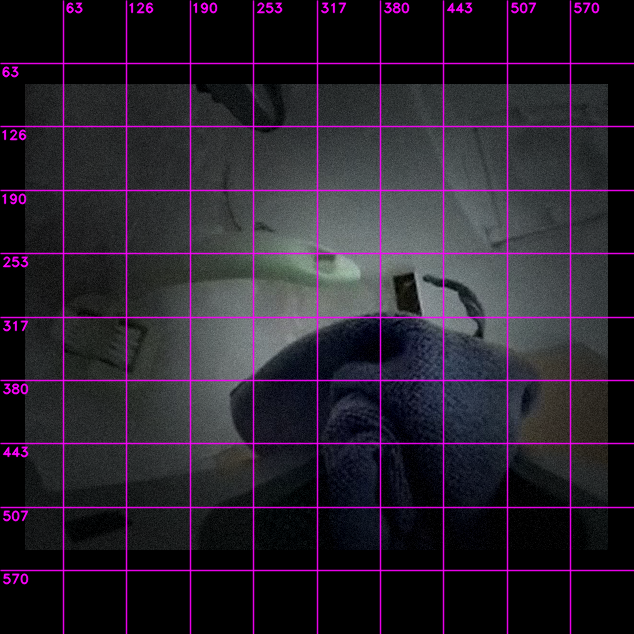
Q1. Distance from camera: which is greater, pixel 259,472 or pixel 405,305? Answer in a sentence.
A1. Pixel 405,305 is more distant.

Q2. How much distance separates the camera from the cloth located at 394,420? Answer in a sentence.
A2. The depth is 8 centimetres.

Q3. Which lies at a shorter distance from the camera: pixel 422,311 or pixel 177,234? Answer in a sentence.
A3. The nearer one is pixel 177,234.

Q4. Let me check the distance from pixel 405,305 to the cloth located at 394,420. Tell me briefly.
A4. About 107 centimetres.

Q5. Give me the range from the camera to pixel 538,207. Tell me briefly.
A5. Around 52 centimetres.

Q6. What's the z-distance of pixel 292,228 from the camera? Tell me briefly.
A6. Somewhere near 55 centimetres.

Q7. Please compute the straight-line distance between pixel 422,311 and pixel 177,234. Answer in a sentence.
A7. I get 85 centimetres.

